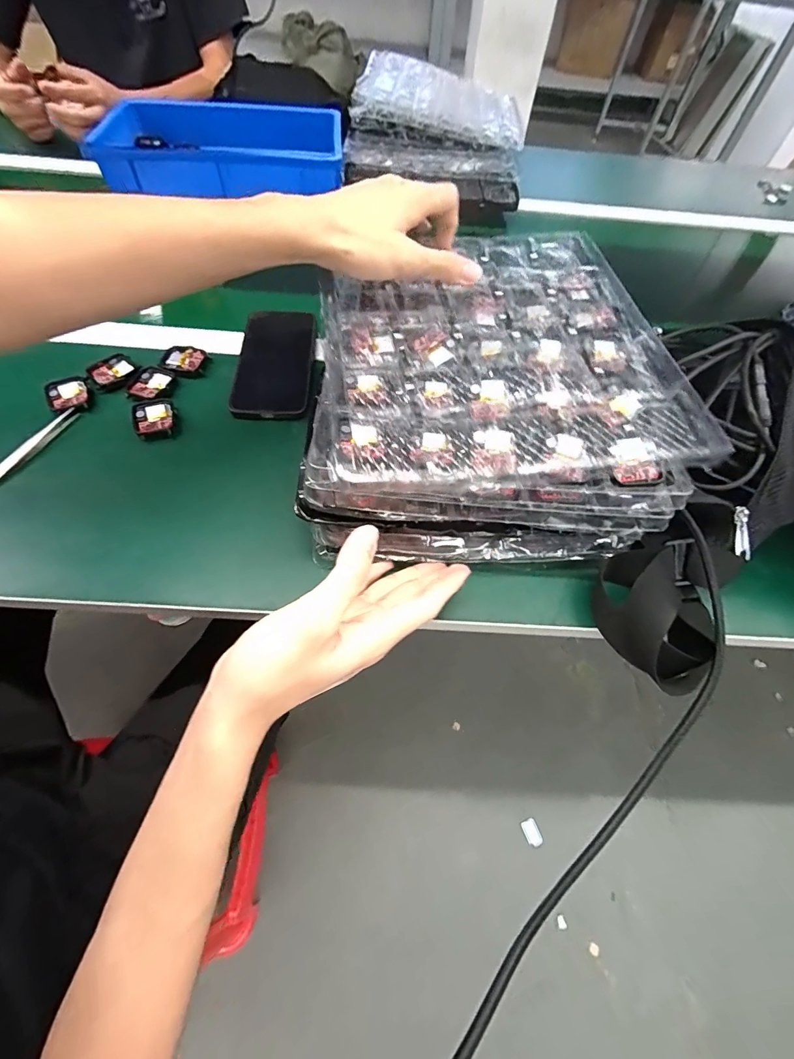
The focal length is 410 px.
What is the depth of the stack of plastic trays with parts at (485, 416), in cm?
36.7
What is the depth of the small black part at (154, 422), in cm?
40.9
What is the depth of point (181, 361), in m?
0.453
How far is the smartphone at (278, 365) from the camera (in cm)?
44.8
